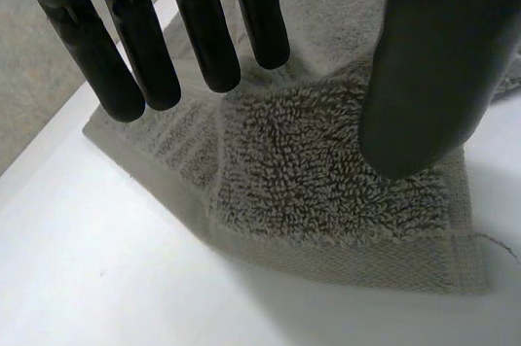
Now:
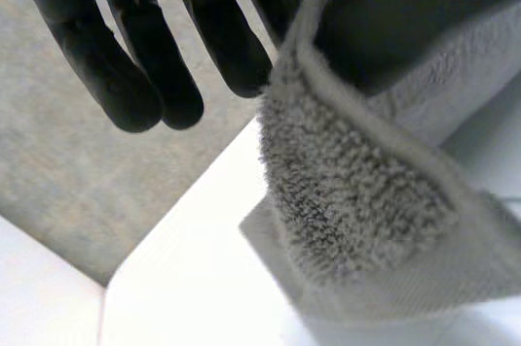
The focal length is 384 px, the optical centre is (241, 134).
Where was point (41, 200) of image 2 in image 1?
out of view
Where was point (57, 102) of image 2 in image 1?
out of view
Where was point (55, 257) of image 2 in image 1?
out of view
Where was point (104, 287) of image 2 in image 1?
out of view
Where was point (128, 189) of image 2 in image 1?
out of view
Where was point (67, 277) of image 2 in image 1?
out of view
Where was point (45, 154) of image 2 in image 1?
out of view
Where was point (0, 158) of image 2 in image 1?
out of view
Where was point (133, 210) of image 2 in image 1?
out of view
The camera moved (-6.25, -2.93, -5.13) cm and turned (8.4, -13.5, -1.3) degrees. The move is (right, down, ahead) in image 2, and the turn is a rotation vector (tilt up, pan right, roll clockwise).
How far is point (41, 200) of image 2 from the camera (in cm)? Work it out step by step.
Match in image 1: out of view, so can't triangulate
Depth ≈ 64.0 cm
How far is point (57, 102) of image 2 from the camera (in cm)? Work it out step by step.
Match in image 1: out of view, so can't triangulate
Depth ≈ 63.1 cm
